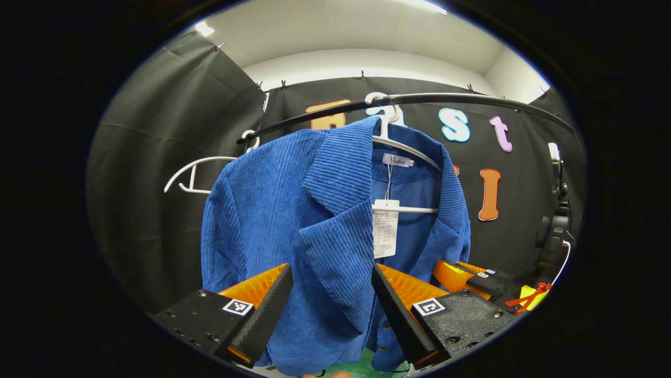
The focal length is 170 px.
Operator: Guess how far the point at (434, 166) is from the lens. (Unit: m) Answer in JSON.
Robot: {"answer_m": 0.209}
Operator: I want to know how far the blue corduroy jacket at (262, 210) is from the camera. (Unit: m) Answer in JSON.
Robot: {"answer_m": 0.152}
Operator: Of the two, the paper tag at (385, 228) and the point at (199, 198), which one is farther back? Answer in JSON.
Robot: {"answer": "point at (199, 198)"}
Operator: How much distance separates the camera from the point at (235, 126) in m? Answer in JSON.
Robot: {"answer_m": 0.693}
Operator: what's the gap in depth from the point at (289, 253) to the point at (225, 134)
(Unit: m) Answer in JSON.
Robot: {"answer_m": 0.484}
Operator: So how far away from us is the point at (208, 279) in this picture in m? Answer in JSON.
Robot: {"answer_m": 0.114}
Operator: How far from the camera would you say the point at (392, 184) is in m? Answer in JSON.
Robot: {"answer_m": 0.218}
